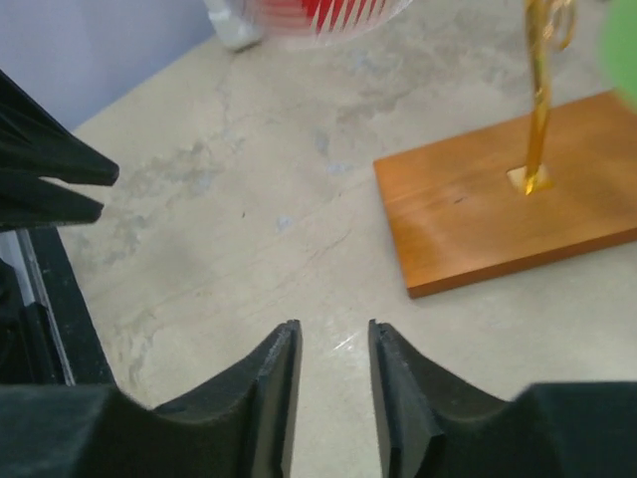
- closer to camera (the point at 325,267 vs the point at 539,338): The point at 539,338.
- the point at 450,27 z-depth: 44.7cm.
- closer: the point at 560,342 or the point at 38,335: The point at 560,342.
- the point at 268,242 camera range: 36.6cm.
